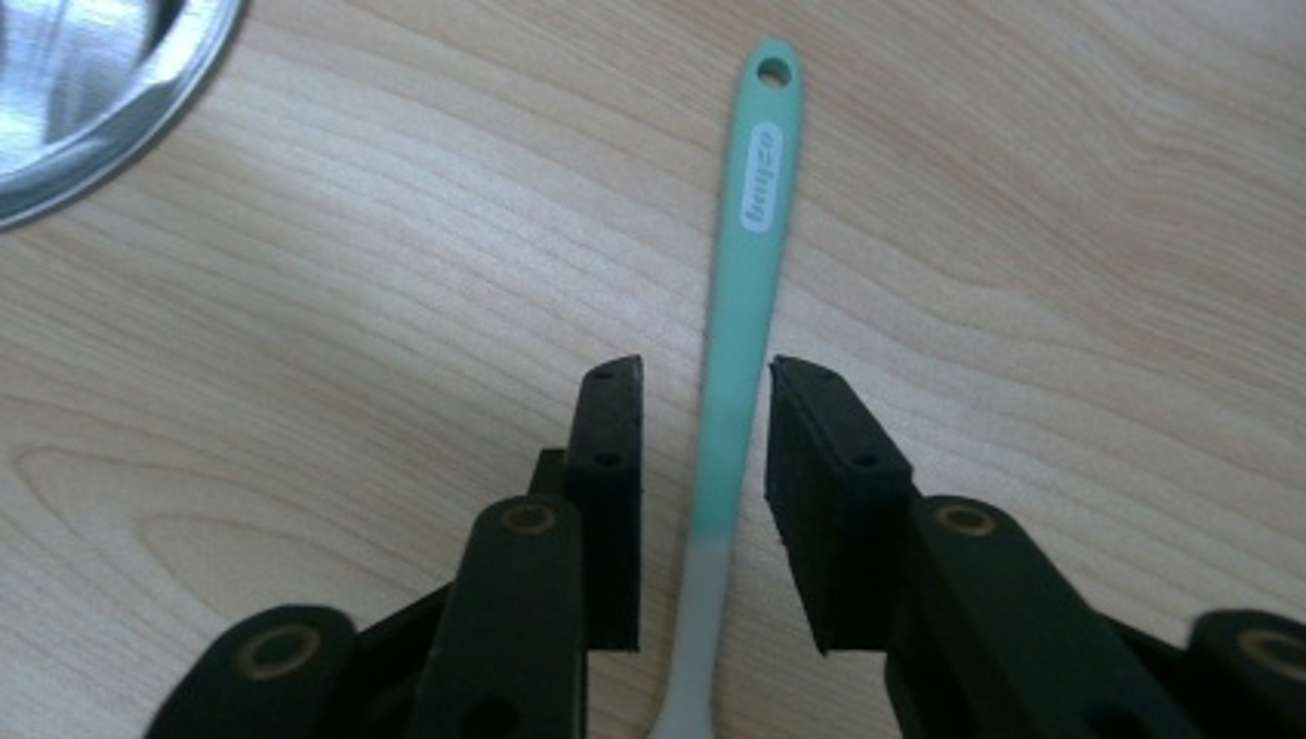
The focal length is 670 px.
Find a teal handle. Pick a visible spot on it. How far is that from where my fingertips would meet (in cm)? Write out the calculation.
Where the fingertips would meet: pixel (704, 408), depth ≈ 11.2 cm
Teal handle: pixel (750, 226), depth ≈ 14.4 cm
Ahead = object depth - fingertip depth = 14.4 - 11.2 = 3.2 cm
Right of the fingertips ≈ 1.2 cm
Down from the fingertips ≈ -3.7 cm
Total distance = √(ahead² + right² + down²) = √(3.2² + 1.2² + (-3.7)²) = 5.0 cm
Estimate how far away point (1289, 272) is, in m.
0.155
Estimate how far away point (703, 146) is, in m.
0.149
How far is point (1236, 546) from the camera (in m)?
0.150
